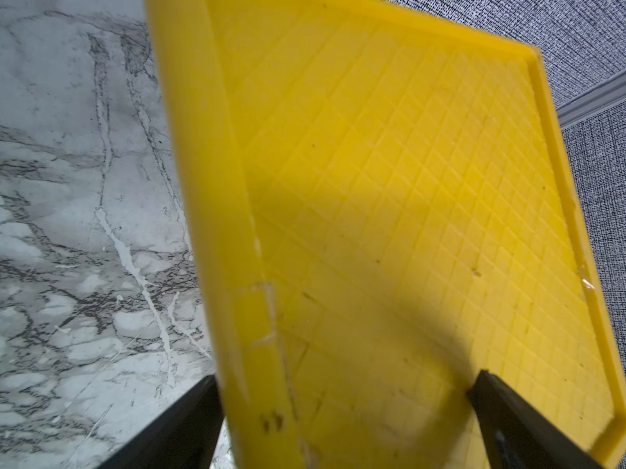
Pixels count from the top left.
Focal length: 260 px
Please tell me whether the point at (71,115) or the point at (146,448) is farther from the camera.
point at (71,115)
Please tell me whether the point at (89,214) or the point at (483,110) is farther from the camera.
point at (89,214)
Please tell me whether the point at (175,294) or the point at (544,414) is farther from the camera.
point at (175,294)
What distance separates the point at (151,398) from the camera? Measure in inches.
9.2
